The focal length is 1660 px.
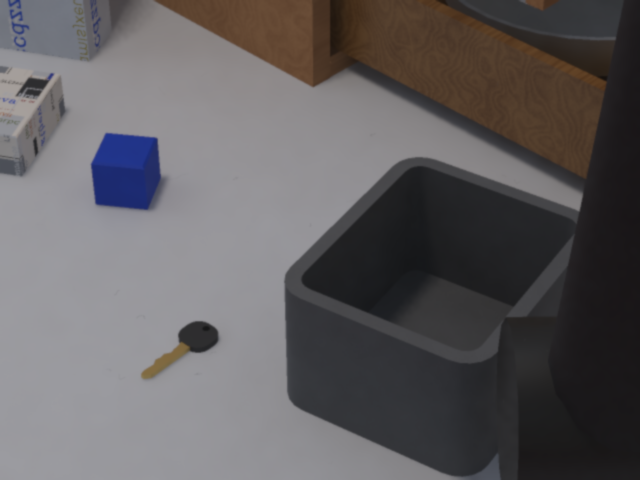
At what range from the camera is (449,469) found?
77.1cm

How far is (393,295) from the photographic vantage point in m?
0.87

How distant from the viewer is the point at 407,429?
77.1 cm

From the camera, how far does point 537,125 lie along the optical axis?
0.94 metres

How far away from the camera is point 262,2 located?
1.03 m

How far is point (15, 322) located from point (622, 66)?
0.47 m

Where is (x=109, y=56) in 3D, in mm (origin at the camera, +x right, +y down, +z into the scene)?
(-134, -117, 1058)

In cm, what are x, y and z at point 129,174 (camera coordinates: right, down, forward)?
(-10.5, -3.6, 91.7)

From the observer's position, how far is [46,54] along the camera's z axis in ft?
3.47

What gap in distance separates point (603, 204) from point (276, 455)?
31.9 cm

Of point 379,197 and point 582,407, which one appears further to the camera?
point 379,197

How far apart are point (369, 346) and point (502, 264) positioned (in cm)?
12.4

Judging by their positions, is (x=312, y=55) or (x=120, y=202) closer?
(x=120, y=202)

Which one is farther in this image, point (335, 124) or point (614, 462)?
point (335, 124)

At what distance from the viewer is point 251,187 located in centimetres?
94.9

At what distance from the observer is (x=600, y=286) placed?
53.3 centimetres

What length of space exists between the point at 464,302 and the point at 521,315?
11.4 centimetres
